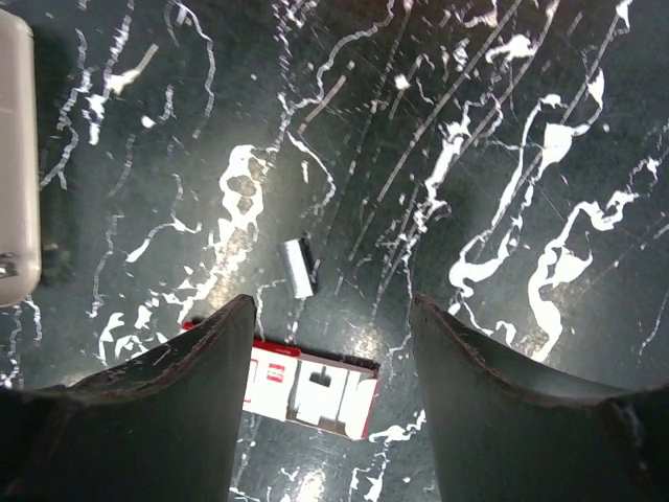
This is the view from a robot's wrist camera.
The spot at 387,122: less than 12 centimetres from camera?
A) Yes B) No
B

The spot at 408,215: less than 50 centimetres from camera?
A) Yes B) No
A

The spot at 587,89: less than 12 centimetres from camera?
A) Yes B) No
B

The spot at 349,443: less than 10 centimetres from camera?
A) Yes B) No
B

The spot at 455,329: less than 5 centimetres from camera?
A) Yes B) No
B

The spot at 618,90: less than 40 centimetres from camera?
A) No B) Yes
B

